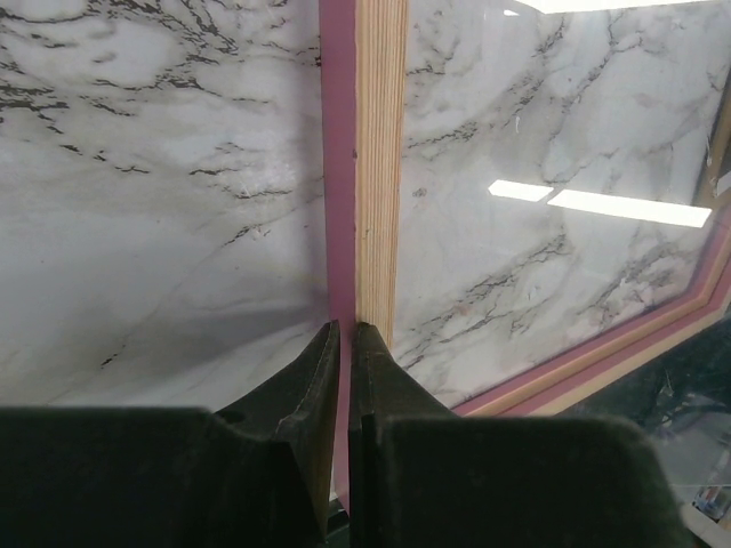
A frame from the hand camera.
The point at column 368, row 61 is how far from the camera, in inches? Digits only. 4.6
Could you estimate how far the point at column 238, row 288 is from the camera, in inches? Digits only. 5.5
Which one is farther, camera-wise: the point at column 256, row 227 or the point at column 417, row 200? point at column 417, row 200
Checking: how far is the point at column 417, row 200 from the point at column 690, row 179, in inches? Digits only. 8.6
Give me the range from the camera to the point at column 177, row 30. [inches] Digits only. 4.1
Assess if the point at column 134, row 34 is at a larger distance from the camera than the point at column 690, row 179. Nope.
